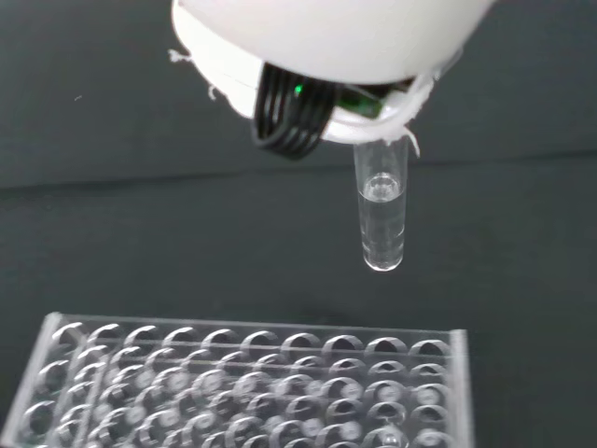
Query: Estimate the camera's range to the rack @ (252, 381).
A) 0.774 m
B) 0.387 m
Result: B
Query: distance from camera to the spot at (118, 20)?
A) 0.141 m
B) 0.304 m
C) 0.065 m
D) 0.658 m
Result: D
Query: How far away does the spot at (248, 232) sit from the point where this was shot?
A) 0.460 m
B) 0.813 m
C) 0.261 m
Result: A
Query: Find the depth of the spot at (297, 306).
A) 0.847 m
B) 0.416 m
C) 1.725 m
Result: B
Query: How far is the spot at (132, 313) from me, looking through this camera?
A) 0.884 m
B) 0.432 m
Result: B
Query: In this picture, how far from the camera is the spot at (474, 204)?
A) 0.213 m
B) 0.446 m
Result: B
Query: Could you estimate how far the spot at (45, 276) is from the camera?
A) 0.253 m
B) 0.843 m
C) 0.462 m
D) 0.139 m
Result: C
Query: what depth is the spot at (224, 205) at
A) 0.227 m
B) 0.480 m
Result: B
